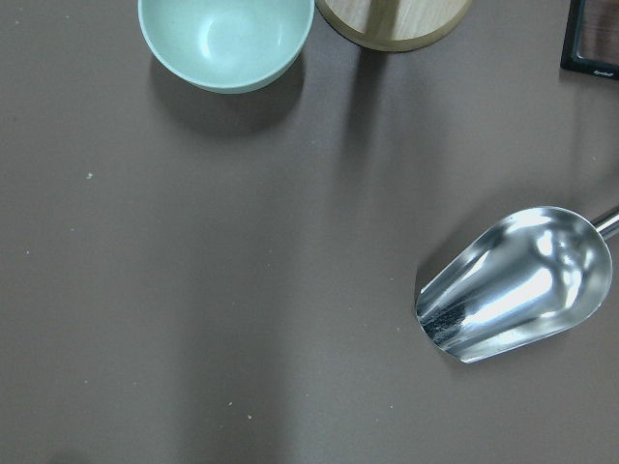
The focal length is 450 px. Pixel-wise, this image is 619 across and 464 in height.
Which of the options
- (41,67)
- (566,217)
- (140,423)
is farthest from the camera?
(41,67)

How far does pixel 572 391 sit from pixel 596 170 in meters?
0.189

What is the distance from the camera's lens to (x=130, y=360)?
1.233 feet

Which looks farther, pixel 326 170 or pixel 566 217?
pixel 326 170

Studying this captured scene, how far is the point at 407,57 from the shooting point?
39.4 cm

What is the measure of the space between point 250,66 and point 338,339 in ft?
0.805

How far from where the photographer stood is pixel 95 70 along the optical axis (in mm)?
395

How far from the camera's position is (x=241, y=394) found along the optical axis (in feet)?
1.223

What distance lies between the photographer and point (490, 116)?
0.389 m

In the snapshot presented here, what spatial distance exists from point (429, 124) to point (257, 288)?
0.206 m

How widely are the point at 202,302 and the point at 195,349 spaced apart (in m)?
0.040

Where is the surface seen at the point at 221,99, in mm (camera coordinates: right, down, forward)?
(-78, -115, 392)

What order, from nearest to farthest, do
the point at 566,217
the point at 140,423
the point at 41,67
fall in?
the point at 566,217
the point at 140,423
the point at 41,67

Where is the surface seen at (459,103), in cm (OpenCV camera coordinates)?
(13.0, -11.0, 39.0)

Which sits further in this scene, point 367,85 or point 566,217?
point 367,85

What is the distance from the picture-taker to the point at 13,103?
1.291 feet

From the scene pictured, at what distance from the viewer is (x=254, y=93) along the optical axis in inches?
15.45

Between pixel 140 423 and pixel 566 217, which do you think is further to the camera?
pixel 140 423

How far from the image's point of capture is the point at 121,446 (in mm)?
371

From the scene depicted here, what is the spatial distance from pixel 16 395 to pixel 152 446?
122 millimetres

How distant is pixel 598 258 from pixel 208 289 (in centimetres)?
30.7

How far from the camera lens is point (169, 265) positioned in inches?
15.02

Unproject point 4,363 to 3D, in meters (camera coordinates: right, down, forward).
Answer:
(-0.259, 0.113, 0.376)
